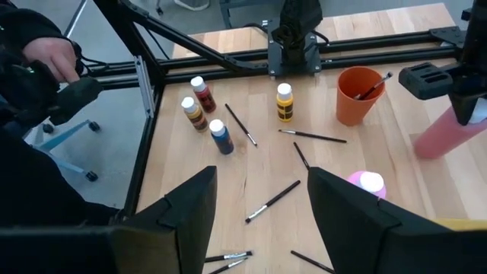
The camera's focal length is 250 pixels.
Would the pink paint bottle located at (447, 134) be right of centre in a horizontally flipped copy of this image?
no
Would the cup have a bigger row number than the pink paint bottle located at (447, 134) in an image array where row 0 is the top?
no
After rotating the photo 90 degrees counterclockwise, is the cup lower or higher than the pink paint bottle located at (447, 134)?
lower
Suppose a robot must pull the cup, not push it, so it lines up with the image centre. Which side of the cup should the gripper hold, left or right?
left
If a horizontal line sweeps down the photo from its top edge, which would it touch first, the cup or the pink paint bottle located at (447, 134)?
the cup
